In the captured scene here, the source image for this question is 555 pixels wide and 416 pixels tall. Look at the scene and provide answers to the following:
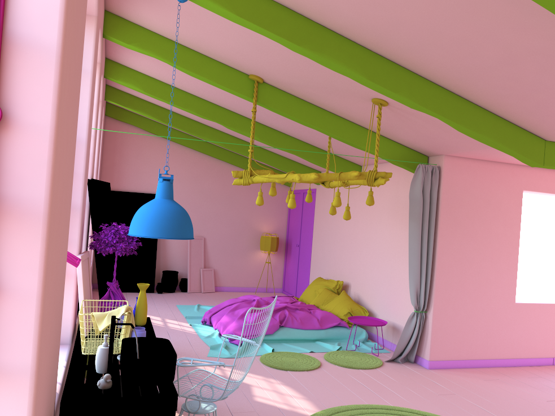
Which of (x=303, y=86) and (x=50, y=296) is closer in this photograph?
(x=50, y=296)

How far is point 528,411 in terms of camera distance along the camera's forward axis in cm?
549

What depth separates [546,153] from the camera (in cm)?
524

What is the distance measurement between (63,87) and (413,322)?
603 cm

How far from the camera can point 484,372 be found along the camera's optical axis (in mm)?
6833

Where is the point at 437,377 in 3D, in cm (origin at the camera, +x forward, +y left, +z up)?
(644, -207, -219)

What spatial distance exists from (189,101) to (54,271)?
20.4ft

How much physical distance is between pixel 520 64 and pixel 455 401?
12.2 ft

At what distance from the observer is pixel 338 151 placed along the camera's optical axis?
337 inches

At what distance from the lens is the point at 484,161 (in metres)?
7.06

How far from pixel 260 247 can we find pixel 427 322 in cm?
574

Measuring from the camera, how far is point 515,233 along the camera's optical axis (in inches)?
286

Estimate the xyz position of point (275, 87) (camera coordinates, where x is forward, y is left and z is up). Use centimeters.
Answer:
(641, 3, 154)

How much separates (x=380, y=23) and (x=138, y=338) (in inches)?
121

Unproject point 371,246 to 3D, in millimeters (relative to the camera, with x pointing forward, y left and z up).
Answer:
(8515, -1595, -663)

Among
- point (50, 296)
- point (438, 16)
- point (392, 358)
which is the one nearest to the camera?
point (50, 296)

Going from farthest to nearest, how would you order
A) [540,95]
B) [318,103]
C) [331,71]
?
[318,103] → [331,71] → [540,95]

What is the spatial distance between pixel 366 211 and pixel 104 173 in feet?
19.5

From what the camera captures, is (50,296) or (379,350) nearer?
(50,296)

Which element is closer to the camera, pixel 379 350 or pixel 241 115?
pixel 379 350

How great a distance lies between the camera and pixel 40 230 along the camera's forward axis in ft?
5.96

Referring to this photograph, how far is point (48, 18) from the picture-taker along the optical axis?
1.82m

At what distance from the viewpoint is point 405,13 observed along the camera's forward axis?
379 centimetres
